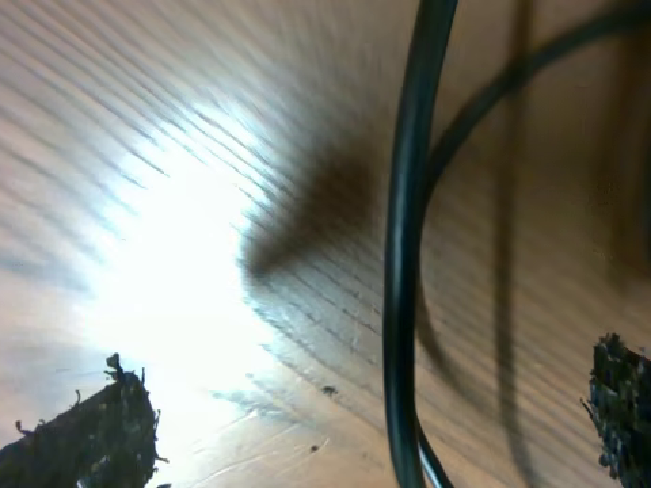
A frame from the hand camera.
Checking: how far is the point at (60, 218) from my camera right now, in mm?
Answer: 127 mm
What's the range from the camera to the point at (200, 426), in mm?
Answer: 148 mm
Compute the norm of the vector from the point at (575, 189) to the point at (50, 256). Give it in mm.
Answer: 145 mm
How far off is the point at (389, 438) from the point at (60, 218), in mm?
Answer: 117 mm
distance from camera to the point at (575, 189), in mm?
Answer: 105 mm
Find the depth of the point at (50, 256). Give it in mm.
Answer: 132 mm
